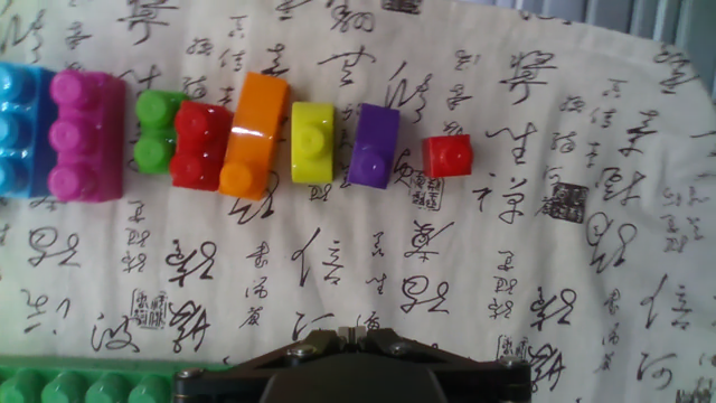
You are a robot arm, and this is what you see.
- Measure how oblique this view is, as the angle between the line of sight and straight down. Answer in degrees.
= 5
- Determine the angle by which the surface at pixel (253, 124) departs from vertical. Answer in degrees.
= 75
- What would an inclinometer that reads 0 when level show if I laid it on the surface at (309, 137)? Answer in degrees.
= 9
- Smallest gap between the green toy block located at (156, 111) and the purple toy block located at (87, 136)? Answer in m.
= 0.02
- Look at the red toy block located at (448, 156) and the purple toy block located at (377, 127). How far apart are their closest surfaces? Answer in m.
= 0.02
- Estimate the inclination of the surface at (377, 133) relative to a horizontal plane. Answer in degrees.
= 29
